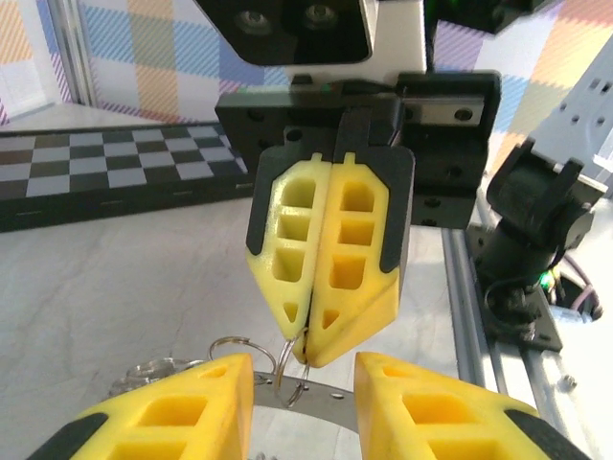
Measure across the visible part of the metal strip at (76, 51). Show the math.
Real span ≈ 4.9 cm
Endpoints: (61, 55), (87, 50)
Span in pixels = √((87 - 61)² + (55 - 50)²) = 26 px
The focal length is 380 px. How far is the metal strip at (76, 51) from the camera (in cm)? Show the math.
Depth = focal length × real span / span in pixels = 380 × 4.9 / 26 = 71.6 cm
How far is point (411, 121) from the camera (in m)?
0.138
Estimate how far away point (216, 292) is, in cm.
36.5
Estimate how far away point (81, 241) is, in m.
0.401
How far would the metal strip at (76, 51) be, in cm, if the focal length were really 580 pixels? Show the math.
Depth = focal length × real span / span in pixels = 580 × 4.9 / 26 = 109.3 cm
